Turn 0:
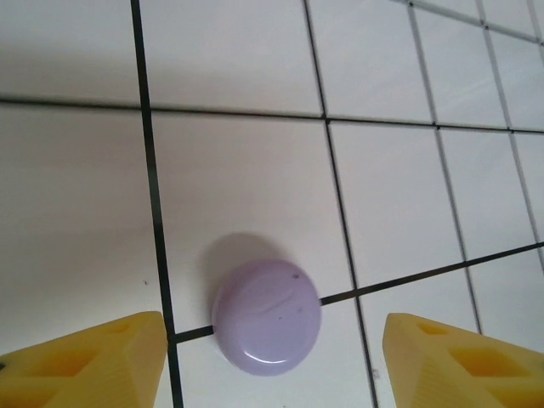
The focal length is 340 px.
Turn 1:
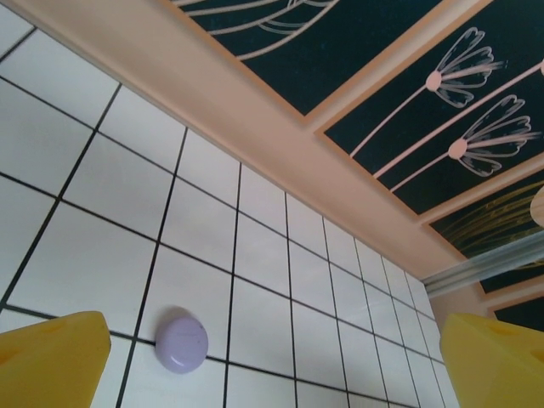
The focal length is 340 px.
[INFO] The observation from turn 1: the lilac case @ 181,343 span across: 47 millimetres.
